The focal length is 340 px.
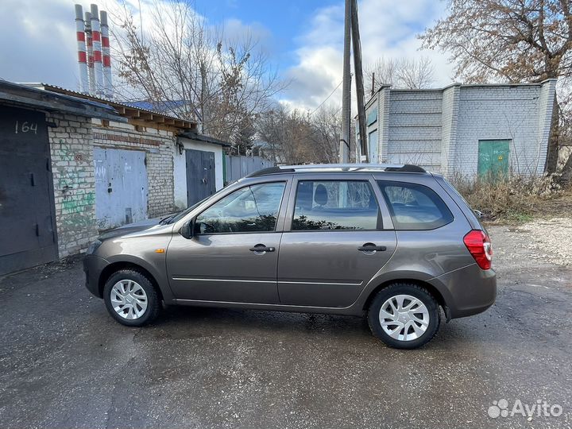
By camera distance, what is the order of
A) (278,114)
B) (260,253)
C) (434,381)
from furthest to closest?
(278,114), (260,253), (434,381)

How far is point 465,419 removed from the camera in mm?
2336

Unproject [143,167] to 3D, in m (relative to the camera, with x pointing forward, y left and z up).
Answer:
(10.22, 4.34, 1.44)

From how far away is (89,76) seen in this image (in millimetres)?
18234

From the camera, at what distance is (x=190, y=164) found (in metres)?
13.1

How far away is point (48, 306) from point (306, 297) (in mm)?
3506

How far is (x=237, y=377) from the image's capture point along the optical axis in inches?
111

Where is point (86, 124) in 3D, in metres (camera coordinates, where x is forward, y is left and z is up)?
(7.04, 4.17, 1.89)

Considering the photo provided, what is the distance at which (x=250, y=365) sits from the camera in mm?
2984

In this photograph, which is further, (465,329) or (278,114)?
(278,114)

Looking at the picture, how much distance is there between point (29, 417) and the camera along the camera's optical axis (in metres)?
2.39

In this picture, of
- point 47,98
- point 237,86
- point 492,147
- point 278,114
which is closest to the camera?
point 47,98

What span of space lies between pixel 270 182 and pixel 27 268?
5082 mm

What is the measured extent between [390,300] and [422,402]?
0.88m

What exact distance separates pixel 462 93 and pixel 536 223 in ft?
21.0

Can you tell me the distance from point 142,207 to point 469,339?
30.7 ft

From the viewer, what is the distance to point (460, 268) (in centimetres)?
299

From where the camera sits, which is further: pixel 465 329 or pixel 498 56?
pixel 498 56

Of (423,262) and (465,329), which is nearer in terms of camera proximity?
(423,262)

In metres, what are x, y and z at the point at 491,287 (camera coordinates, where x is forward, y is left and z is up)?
(3.08, -1.88, -0.67)

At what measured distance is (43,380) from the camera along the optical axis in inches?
111

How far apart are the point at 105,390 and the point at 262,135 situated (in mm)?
43880

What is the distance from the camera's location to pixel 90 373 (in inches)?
113
